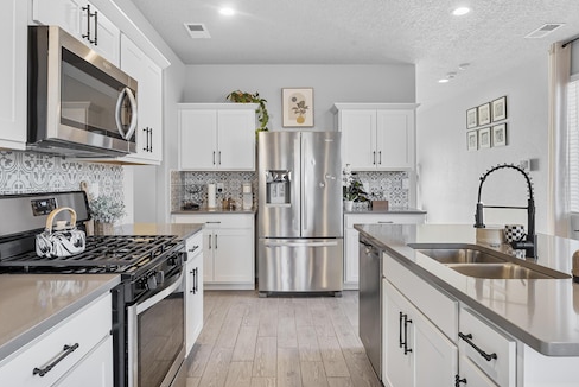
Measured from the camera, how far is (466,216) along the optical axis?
270 inches

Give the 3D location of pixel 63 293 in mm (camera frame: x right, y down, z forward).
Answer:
(-675, 297, 1221)

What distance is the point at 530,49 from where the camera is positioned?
452 centimetres

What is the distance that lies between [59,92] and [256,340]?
2363 mm

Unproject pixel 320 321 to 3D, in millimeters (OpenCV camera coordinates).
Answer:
(271, 1105, 3650)

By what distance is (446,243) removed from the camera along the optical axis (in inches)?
84.9

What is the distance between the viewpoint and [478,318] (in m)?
1.21

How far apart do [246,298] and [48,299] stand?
10.6ft

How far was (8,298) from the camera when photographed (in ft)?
3.85

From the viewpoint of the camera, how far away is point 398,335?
2.10 m

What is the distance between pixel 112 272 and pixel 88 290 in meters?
0.22

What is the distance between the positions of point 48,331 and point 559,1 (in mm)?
3991

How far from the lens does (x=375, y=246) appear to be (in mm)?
2493

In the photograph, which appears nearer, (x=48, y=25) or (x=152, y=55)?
(x=48, y=25)

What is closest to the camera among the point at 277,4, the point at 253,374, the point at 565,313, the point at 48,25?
the point at 565,313

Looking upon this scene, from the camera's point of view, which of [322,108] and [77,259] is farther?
[322,108]

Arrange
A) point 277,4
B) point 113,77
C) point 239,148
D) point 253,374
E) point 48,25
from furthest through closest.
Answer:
1. point 239,148
2. point 277,4
3. point 253,374
4. point 113,77
5. point 48,25

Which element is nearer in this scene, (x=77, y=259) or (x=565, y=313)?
(x=565, y=313)

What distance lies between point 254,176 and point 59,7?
3.47 metres

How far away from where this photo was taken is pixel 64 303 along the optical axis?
1125 millimetres

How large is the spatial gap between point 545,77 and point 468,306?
4570 mm

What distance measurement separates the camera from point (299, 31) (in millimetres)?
3856

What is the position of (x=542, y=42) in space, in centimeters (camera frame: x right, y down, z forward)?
(265, -159, 428)
